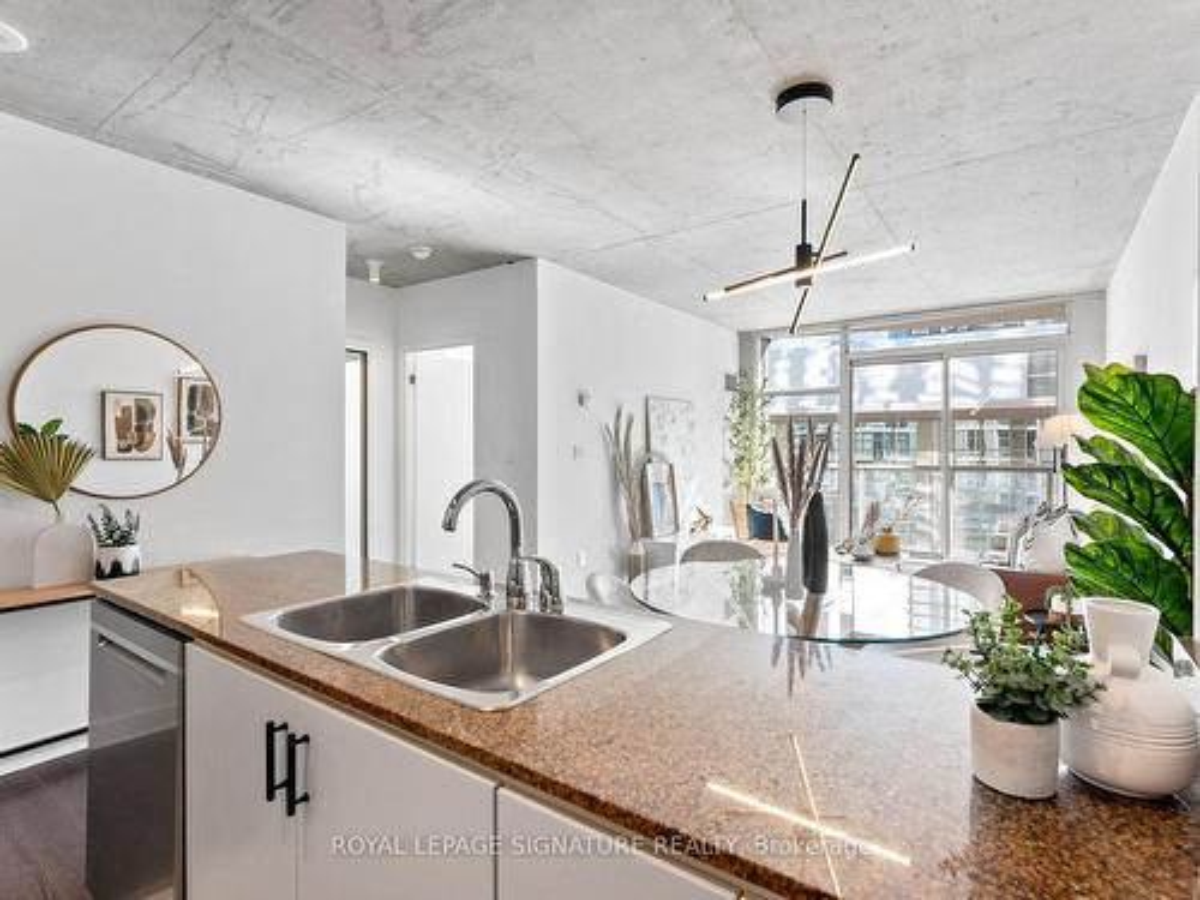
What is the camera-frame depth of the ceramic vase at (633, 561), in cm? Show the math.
Opposite edges: (630, 541), (630, 582)
Real size across the line of sight: about 32.5 cm
Apparent size = 582 - 541 = 41 px
Focal length: about 650 px
Distance from the camera = focal length * real size / apparent size = 650 * 32.5 / 41 = 515.2 cm
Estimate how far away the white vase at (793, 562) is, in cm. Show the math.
Opposite edges: (792, 527), (795, 599)
Real size across the line of sight: about 27.1 cm
Apparent size = sqrt((795 - 792)^2 + (599 - 527)^2) = 72 px
Distance from the camera = focal length * real size / apparent size = 650 * 27.1 / 72 = 244.7 cm
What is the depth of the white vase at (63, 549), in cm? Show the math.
Opposite edges: (63, 518), (63, 586)
Real size across the line of sight: about 27.2 cm
Apparent size = 586 - 518 = 68 px
Distance from the camera = focal length * real size / apparent size = 650 * 27.2 / 68 = 260.0 cm
